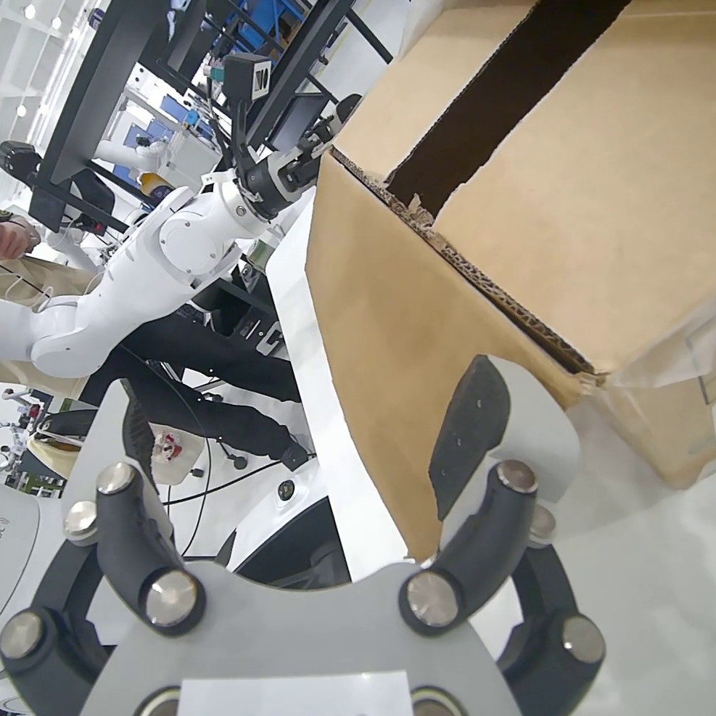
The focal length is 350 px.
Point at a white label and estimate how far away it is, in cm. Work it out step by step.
Location: (347, 699)
Opposite edges: (179, 699), (410, 699)
Span in the image = 410 - 179 = 231 px
Actual span ≈ 3.5 cm
Depth = focal length * actual span / span in the image = 350 * 3.5 / 231 = 5.3 cm
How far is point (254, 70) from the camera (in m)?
0.316
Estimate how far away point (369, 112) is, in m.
0.260
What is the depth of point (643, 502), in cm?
18.3
